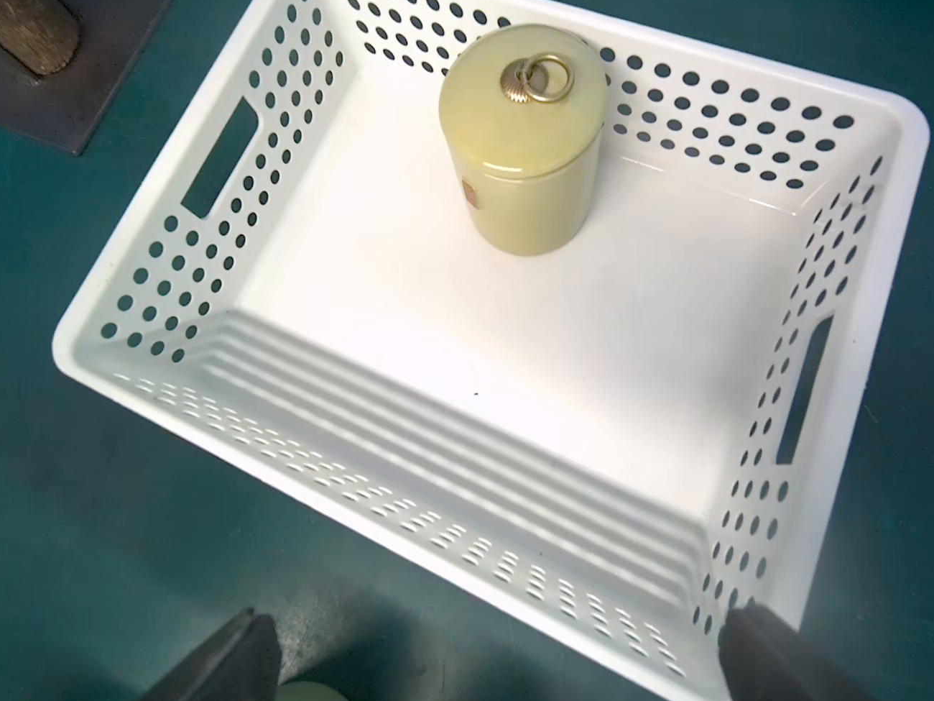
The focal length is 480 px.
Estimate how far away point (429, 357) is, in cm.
29.5
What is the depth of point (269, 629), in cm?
9.8
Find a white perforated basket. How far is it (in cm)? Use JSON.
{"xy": [574, 422], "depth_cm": 28.0}
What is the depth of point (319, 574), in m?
0.276
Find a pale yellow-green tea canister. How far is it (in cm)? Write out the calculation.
Pixel: (521, 104)
Opposite edges: (442, 127), (599, 150)
Size in pixels = √((599 - 442)² + (150 - 127)²) = 159 px
True size ≈ 7.3 cm
Depth = focal length · true size / size in pixels = 480 · 7.3 / 159 = 22.0 cm
